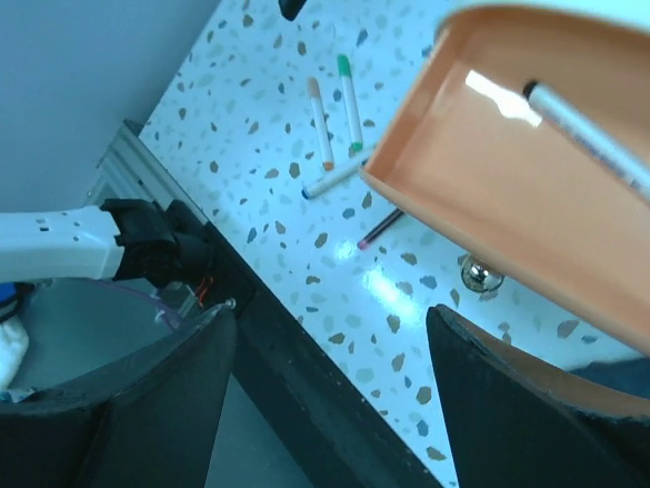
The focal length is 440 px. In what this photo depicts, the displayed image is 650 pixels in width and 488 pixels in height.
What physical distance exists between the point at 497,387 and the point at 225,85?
0.623 meters

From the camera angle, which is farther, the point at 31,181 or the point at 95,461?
the point at 31,181

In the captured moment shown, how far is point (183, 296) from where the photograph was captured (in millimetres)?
605

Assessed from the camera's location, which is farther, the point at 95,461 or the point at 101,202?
the point at 101,202

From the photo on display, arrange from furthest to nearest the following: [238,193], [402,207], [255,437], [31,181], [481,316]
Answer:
[31,181] → [238,193] → [255,437] → [481,316] → [402,207]

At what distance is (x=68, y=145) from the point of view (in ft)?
2.240

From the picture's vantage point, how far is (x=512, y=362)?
89mm

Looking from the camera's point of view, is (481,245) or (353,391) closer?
(481,245)

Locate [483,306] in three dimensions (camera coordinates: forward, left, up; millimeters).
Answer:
(415, -153, -60)

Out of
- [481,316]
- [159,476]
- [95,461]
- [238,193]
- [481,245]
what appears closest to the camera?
[95,461]

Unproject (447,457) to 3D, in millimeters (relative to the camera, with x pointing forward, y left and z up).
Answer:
(411, -118, -206)

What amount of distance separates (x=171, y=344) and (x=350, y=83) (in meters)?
0.475

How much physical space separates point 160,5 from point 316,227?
0.412 m

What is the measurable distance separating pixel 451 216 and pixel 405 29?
0.324 meters

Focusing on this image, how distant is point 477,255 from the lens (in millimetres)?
193

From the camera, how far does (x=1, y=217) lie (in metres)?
0.392

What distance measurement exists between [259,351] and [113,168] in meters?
0.412

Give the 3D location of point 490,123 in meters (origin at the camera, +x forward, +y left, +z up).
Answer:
(0.259, -0.098, 0.071)

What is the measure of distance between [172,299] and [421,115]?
0.462 meters

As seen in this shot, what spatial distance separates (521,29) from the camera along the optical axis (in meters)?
0.243

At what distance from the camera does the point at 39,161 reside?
0.670 meters

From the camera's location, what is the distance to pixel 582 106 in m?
0.233

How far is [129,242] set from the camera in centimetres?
45.3
